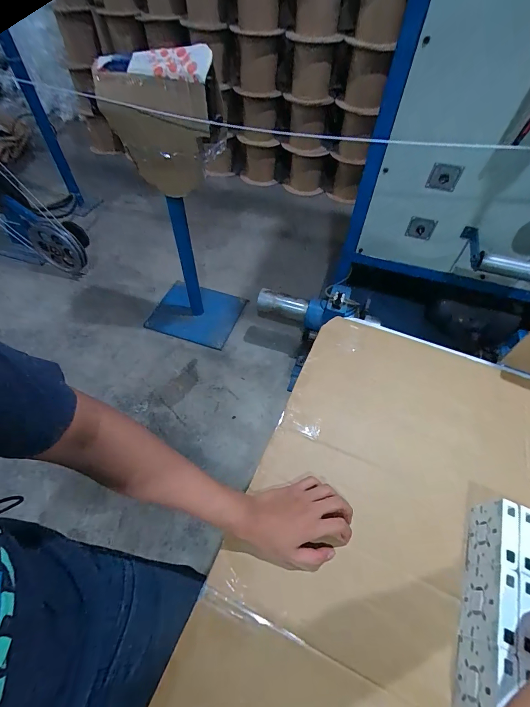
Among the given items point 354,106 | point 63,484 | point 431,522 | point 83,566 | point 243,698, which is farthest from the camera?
point 354,106

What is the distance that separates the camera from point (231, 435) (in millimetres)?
1353

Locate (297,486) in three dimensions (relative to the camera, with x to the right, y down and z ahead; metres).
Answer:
(0.052, 0.211, 0.508)

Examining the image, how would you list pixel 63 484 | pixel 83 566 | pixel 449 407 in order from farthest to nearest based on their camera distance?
pixel 63 484 > pixel 449 407 > pixel 83 566

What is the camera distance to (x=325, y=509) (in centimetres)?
47.6

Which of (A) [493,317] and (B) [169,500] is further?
(A) [493,317]

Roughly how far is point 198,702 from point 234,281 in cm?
187.6

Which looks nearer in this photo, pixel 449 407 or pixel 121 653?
pixel 121 653

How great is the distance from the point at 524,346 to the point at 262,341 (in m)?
1.122

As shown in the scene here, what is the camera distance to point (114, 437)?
388 millimetres

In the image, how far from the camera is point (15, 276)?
1.778 m

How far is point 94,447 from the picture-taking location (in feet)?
1.219

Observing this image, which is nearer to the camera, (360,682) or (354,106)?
(360,682)

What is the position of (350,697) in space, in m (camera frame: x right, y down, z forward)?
(0.106, 0.429, 0.398)

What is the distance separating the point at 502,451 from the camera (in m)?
0.590

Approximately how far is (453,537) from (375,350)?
361 mm

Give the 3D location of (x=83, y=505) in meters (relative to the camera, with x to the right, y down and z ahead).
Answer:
(-0.673, 0.564, 1.185)

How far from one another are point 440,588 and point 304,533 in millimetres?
215

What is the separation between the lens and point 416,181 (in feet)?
3.619

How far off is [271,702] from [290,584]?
122 mm

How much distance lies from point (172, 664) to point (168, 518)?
836 millimetres

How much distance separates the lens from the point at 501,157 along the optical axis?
37.08 inches

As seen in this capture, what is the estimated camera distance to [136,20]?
1518mm
